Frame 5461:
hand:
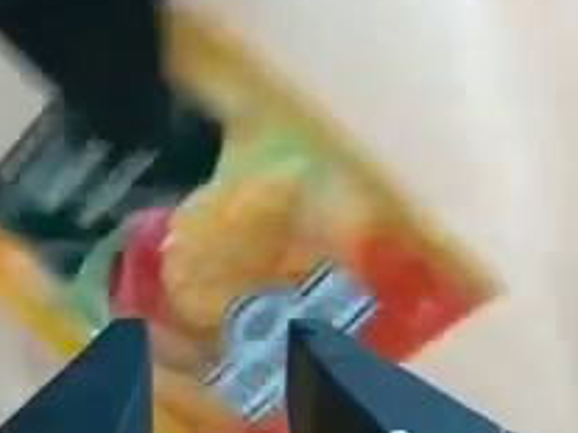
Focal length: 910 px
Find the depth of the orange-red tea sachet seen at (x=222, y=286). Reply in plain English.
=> The camera is 6.9 inches from the orange-red tea sachet seen at (x=222, y=286).
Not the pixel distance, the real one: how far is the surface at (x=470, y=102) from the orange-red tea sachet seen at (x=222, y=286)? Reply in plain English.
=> roughly 2.8 inches
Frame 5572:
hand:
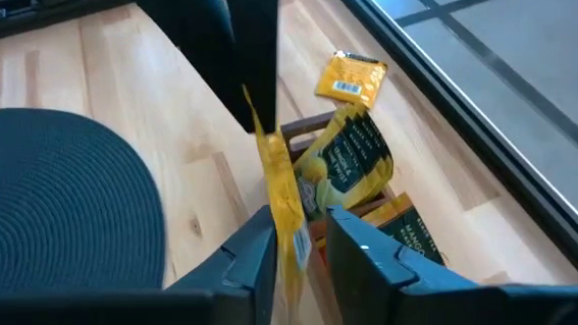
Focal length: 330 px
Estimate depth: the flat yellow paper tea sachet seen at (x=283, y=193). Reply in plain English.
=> Close to 4.3 inches.
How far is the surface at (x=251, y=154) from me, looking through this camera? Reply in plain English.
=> 13.2 inches, roughly.
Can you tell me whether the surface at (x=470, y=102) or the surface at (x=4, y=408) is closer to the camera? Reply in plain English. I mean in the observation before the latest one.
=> The surface at (x=4, y=408), it seems.
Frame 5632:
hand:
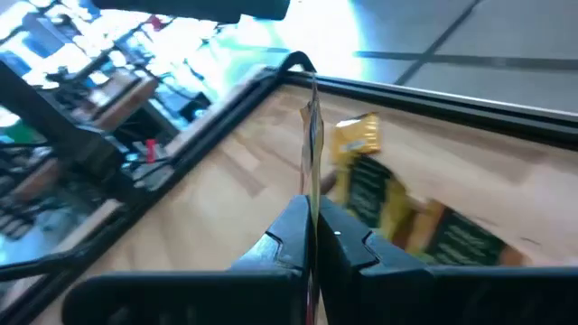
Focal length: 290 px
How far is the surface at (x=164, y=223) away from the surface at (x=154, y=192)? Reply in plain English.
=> Best guess: 3.3 inches.
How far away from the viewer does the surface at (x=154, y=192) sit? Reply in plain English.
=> 21.4 inches.
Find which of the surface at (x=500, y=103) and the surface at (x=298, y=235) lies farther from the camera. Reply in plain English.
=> Probably the surface at (x=500, y=103).
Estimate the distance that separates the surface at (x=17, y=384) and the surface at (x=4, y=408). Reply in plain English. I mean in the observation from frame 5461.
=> Roughly 0.2 inches in a straight line.
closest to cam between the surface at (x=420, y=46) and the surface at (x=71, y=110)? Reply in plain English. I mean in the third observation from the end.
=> the surface at (x=71, y=110)
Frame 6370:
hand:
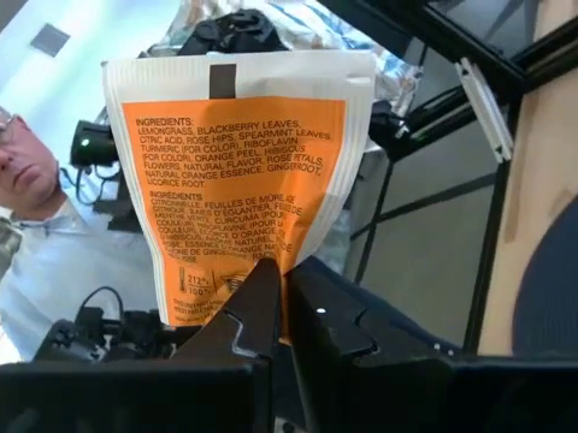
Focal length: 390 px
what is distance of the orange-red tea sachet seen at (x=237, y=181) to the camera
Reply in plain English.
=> The depth is 3.9 inches.
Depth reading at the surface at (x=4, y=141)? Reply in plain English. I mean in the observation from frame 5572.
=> Roughly 13.5 inches.
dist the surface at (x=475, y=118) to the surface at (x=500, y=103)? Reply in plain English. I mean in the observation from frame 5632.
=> About 1.0 inches.
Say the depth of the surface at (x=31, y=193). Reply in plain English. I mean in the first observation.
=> The camera is 6.9 inches from the surface at (x=31, y=193).
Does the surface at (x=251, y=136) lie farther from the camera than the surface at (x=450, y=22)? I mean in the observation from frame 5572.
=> no
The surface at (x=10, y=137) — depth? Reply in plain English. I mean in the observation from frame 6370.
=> 23.4 inches or so.
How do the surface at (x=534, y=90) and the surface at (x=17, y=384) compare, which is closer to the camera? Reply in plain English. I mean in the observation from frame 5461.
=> The surface at (x=17, y=384) is in front.
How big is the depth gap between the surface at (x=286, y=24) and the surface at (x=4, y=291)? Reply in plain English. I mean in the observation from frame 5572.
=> by 7.0 inches
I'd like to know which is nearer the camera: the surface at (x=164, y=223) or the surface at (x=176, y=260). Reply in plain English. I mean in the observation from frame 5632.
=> The surface at (x=176, y=260) is closer to the camera.
